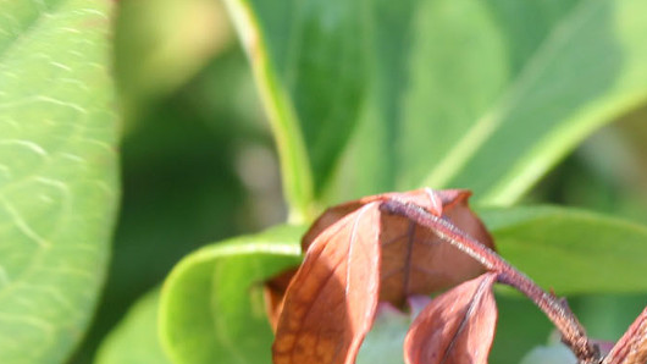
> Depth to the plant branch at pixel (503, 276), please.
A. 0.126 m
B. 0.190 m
A
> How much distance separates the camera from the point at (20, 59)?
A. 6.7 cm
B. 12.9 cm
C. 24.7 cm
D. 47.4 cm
B
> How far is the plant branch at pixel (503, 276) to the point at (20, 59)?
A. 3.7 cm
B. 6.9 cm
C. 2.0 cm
A
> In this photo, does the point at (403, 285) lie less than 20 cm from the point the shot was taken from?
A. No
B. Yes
B
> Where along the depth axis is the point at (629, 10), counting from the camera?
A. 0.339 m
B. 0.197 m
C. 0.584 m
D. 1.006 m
B
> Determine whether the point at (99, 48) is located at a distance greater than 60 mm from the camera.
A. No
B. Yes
B
